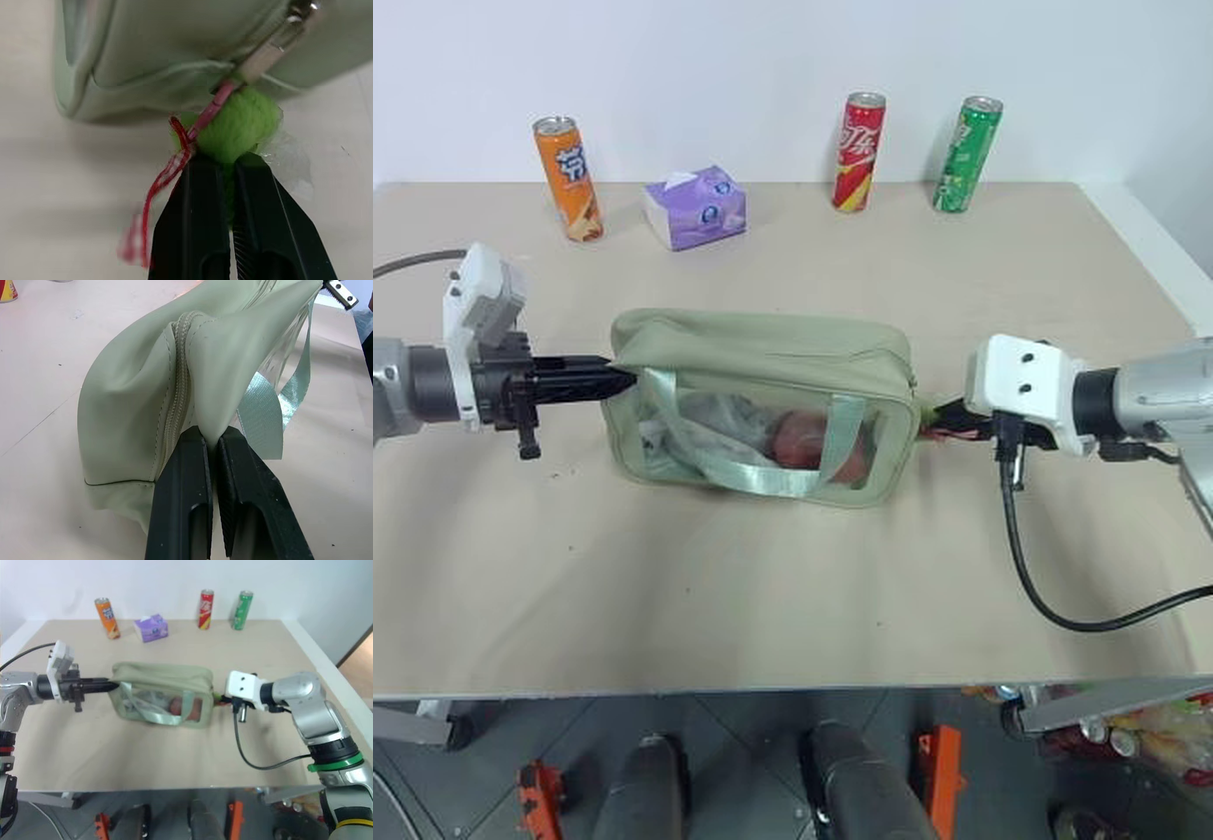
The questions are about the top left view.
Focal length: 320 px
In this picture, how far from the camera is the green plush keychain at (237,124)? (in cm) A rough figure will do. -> 8 centimetres
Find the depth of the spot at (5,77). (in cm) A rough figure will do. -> 15 centimetres
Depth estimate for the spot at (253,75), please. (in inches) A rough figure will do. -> 3 inches
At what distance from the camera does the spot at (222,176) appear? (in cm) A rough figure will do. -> 8 centimetres
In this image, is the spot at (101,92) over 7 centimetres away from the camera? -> Yep
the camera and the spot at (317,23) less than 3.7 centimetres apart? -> Nope
